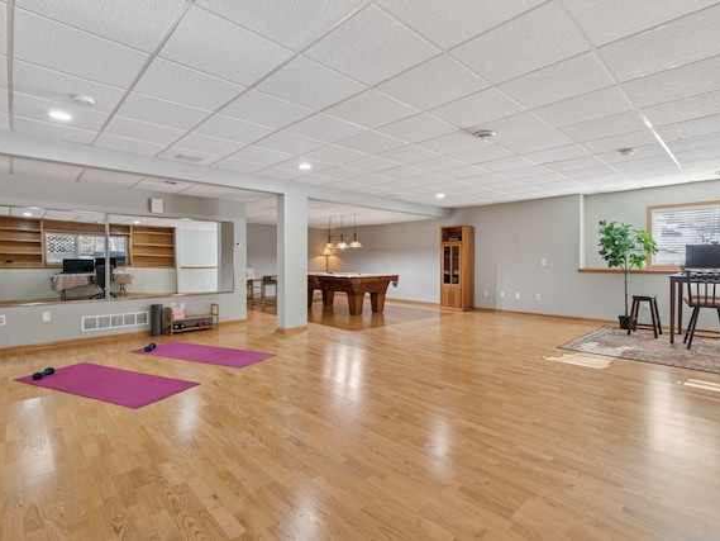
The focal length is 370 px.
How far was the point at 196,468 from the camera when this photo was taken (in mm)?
2101

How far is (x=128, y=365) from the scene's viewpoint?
4.25 metres

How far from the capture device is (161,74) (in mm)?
2573

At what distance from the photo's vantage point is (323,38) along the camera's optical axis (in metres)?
2.17

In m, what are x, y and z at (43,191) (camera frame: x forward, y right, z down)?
(5.18, -4.43, -1.10)

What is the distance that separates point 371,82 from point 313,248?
10639mm

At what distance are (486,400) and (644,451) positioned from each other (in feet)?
3.57

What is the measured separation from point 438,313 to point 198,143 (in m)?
6.09

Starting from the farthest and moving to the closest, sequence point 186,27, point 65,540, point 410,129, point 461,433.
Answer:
point 410,129
point 461,433
point 186,27
point 65,540

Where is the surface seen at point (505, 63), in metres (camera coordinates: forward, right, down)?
(2.47, 0.97, -1.38)

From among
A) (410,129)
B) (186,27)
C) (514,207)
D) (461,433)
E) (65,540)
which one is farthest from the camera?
(514,207)

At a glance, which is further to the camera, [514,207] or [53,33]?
[514,207]

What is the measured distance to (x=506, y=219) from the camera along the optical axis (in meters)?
8.41

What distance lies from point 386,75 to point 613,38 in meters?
1.38

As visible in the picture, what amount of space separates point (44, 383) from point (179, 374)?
1195mm

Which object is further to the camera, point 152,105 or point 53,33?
point 152,105

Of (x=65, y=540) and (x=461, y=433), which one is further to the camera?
(x=461, y=433)

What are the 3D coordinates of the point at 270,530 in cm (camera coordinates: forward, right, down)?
(160, -39, 112)

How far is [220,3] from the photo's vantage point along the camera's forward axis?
74.0 inches

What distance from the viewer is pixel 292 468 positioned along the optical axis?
2100 mm

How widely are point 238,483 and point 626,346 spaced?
527 centimetres

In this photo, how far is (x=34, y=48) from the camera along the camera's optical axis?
2.26m

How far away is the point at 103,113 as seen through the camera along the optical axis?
322 cm
